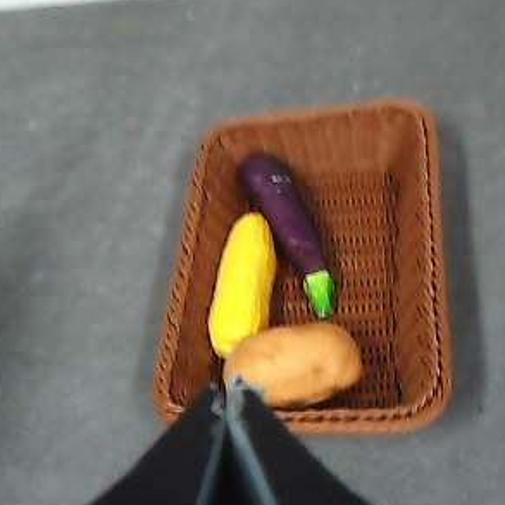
- Would a 3 centimetres slot accommodate the yellow corn cob at (x=243, y=281) widthwise? Return JSON.
- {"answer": false}
- For the brown potato at (x=292, y=364) and the brown wicker basket at (x=395, y=187), which is farther from the camera? Return JSON.
- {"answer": "brown wicker basket"}
- Where along the depth axis is the purple eggplant at (x=283, y=204), counting from the camera? (Unit: centimetres) Roughly is fine. Return JSON.
- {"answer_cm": 60}
- I want to know how far the yellow corn cob at (x=243, y=281) is from the camera. (Unit: centimetres) Roughly is fine. Return JSON.
- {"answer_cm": 56}
